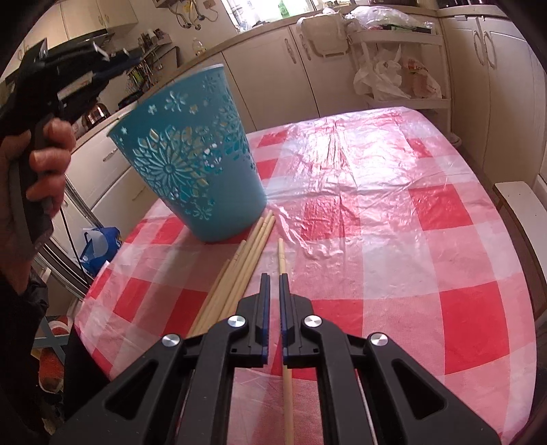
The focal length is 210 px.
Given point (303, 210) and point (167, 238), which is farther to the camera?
point (167, 238)

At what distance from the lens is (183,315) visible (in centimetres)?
16.7

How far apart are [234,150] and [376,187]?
0.14 meters

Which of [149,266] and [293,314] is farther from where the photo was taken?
[149,266]

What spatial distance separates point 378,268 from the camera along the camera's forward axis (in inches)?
5.44

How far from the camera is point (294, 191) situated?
0.24m

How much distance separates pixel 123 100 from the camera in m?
1.12

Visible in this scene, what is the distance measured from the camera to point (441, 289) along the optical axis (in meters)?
0.10

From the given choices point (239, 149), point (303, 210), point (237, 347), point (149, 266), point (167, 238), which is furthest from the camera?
point (167, 238)

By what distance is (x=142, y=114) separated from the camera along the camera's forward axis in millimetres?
110

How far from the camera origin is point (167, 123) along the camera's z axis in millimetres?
123

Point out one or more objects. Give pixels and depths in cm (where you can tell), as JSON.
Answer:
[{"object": "teal cut-out basket", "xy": [191, 164], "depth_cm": 15.2}, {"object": "white seat", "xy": [519, 205]}, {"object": "red-checked tablecloth", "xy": [393, 239], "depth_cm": 14.9}, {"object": "blue bag", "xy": [99, 246], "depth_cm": 58.9}]

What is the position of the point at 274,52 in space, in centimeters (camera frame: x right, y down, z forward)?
(-0.1, -84.3, 74.6)

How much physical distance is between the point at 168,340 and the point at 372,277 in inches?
5.16

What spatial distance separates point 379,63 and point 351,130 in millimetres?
544

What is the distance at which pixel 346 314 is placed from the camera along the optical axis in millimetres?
124

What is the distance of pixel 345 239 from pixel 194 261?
155 mm

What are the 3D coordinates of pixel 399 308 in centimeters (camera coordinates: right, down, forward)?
(8.0, 5.1, 11.2)
